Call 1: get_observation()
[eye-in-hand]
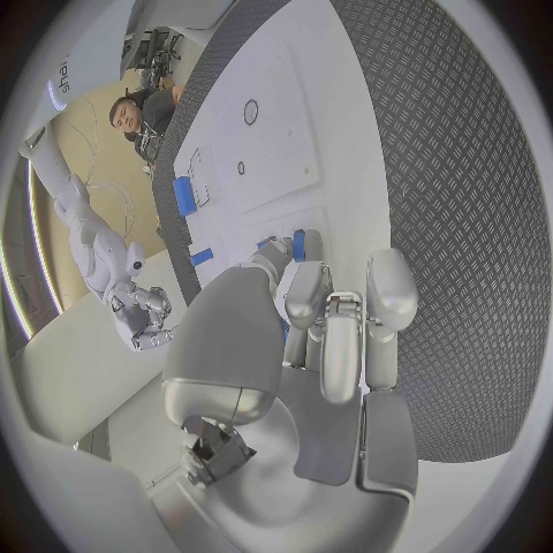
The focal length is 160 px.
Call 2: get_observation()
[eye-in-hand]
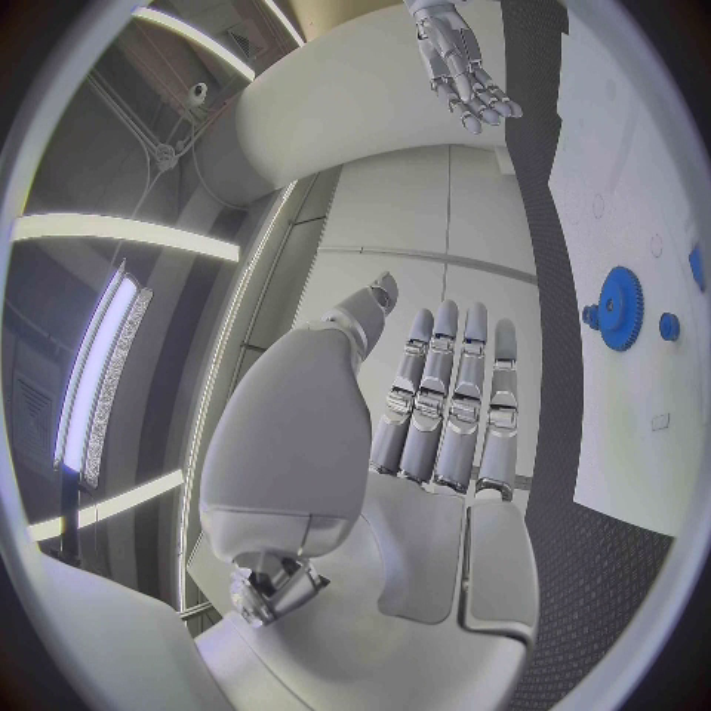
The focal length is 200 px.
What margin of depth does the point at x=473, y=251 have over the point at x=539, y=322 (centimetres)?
20.5
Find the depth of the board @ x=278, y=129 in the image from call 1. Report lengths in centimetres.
12.3
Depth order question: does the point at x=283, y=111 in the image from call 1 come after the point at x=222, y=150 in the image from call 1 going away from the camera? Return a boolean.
False
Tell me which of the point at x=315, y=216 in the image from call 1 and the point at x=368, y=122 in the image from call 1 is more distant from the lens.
point at x=315, y=216 in the image from call 1
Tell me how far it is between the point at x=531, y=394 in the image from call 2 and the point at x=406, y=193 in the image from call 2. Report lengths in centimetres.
121.8
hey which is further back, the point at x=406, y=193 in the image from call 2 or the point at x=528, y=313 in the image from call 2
point at x=406, y=193 in the image from call 2
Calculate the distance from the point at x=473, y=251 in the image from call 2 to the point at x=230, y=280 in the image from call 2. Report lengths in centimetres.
172.4
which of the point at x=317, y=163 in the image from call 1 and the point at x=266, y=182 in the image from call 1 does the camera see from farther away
point at x=266, y=182 in the image from call 1
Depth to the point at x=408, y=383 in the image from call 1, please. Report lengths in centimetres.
11.7
